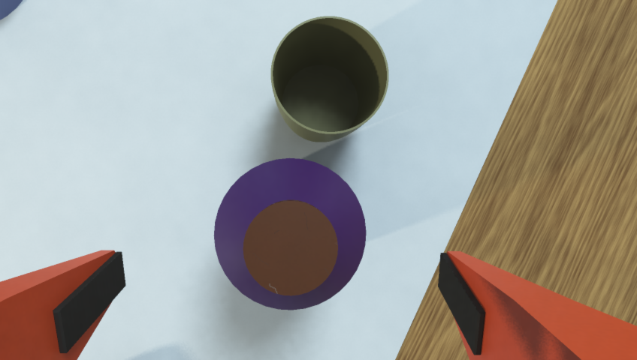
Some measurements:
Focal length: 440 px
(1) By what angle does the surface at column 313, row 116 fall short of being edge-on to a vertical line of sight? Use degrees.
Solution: 90 degrees
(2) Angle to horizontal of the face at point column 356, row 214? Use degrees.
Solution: 57 degrees
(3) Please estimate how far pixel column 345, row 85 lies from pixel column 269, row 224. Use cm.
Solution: 16 cm
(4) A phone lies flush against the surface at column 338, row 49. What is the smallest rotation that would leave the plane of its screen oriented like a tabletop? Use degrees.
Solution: 87 degrees
